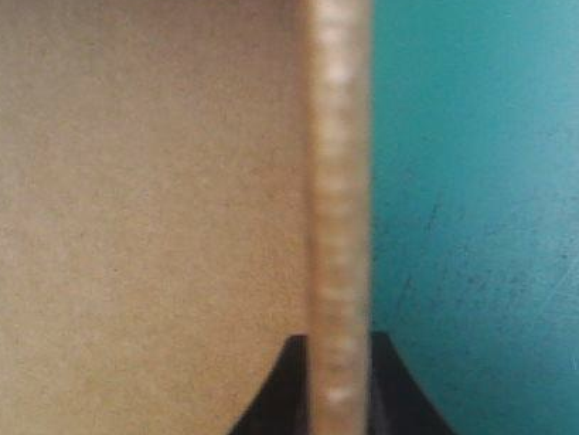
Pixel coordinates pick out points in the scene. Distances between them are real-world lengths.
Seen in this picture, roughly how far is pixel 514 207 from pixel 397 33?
0.15m

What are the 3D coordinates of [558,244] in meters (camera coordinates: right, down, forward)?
(0.147, 0.015, 0.377)

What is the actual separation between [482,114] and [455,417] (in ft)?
0.59

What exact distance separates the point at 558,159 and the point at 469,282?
87mm

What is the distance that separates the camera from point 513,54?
425 millimetres

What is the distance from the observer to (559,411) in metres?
0.35

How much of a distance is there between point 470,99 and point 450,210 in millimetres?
73

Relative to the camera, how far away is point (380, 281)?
0.42 meters

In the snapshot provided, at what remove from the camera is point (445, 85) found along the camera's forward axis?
1.444 ft

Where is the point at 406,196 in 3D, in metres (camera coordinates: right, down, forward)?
(0.073, -0.013, 0.429)

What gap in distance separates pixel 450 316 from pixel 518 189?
0.08m

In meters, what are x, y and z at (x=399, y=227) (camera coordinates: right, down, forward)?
(0.068, 0.006, 0.425)

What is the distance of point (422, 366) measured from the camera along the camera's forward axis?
1.288 ft

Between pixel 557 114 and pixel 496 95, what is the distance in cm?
3.9

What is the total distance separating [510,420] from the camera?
0.36 metres

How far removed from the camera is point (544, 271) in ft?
1.24

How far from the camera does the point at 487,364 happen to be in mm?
376

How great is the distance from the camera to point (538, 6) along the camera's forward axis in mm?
426
